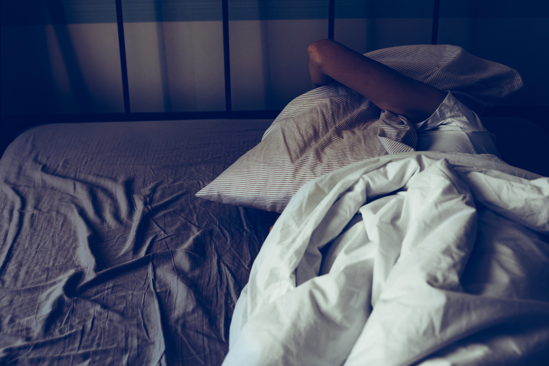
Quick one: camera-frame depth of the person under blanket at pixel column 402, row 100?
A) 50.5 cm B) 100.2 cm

B)

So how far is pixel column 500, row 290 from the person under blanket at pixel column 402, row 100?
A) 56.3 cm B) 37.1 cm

A)

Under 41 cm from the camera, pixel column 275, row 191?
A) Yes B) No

B)

